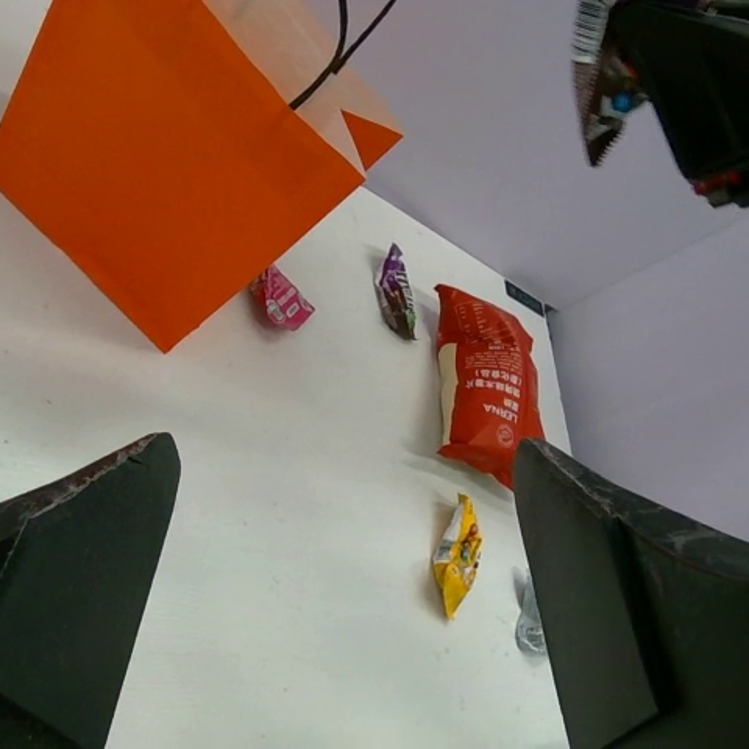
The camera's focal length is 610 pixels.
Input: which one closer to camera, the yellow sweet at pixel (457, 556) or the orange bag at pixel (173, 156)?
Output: The orange bag.
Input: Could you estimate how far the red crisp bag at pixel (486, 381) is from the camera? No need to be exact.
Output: 0.73 metres.
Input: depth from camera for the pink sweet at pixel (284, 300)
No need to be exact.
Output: 0.65 metres.
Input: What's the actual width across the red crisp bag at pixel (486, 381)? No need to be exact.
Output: 0.12 metres.
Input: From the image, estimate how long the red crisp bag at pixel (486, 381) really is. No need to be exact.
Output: 0.23 metres.
